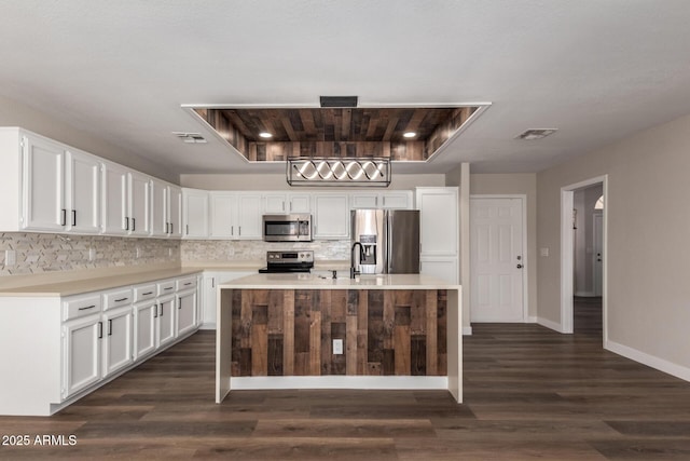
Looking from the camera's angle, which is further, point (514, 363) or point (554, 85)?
point (514, 363)

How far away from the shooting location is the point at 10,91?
2912mm

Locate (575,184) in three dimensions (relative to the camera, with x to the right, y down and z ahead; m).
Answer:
(3.04, -0.61, 5.22)

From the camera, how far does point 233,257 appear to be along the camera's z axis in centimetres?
623

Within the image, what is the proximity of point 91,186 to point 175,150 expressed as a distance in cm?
127

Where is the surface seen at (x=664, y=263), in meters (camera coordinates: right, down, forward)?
(3.08, 0.32, 3.81)

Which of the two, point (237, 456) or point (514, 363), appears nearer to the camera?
point (237, 456)

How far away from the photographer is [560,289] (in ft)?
18.2

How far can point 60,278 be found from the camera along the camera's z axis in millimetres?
3590

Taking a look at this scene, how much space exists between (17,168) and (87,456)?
79.0 inches

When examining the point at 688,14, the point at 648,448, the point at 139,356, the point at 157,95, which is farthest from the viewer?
the point at 139,356

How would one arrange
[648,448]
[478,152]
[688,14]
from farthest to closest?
1. [478,152]
2. [648,448]
3. [688,14]

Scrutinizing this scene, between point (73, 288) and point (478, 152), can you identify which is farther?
point (478, 152)

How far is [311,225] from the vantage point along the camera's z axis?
19.2 feet

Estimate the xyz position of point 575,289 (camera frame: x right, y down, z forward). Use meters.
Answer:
(5.20, 1.34, 8.93)

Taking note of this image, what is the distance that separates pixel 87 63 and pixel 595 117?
398 cm

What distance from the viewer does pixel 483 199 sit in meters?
6.28

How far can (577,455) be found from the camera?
7.58ft

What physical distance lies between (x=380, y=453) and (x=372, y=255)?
3297mm

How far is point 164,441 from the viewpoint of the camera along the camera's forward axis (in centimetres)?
247

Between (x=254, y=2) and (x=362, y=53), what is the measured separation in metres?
0.72

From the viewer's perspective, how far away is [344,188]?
601 centimetres

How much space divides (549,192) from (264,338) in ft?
15.4
